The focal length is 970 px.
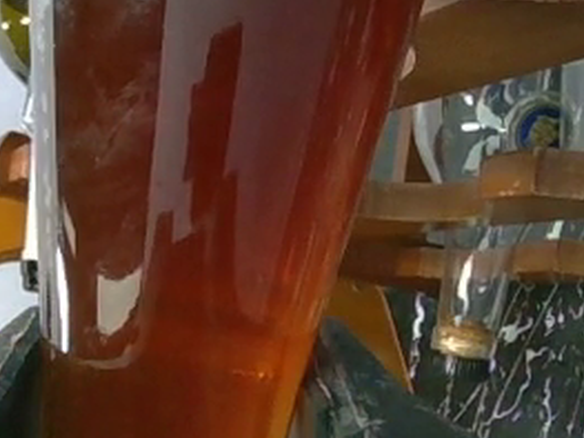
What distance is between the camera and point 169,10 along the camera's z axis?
0.11 meters

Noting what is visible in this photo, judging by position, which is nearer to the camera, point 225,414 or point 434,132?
point 225,414

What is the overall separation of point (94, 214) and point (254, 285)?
0.82 inches

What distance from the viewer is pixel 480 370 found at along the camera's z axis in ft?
1.73

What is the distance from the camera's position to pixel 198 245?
0.11 meters

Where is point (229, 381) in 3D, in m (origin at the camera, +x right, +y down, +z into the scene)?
(-0.008, 0.020, 0.118)

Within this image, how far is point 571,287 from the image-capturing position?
48.6 centimetres

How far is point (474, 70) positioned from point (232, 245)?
0.344 ft

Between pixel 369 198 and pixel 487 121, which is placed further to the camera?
pixel 487 121

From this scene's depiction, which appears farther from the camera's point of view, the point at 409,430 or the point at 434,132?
the point at 434,132

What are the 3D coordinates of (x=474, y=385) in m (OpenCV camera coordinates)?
(0.097, 0.090, 0.527)

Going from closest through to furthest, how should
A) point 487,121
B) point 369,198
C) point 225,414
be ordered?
1. point 225,414
2. point 369,198
3. point 487,121

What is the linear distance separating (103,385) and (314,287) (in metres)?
0.03

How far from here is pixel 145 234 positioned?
0.369 ft

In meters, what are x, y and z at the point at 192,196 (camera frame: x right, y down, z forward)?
(-0.012, -0.003, 0.111)

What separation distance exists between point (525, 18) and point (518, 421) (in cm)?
35.6

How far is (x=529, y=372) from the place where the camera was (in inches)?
19.54

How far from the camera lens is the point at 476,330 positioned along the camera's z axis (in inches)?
18.21

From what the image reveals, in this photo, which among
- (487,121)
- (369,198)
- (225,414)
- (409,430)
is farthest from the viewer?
(487,121)

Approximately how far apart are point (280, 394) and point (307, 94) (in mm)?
39

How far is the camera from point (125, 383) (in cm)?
11.6

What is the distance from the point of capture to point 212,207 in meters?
0.11

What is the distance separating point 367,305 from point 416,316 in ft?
0.10
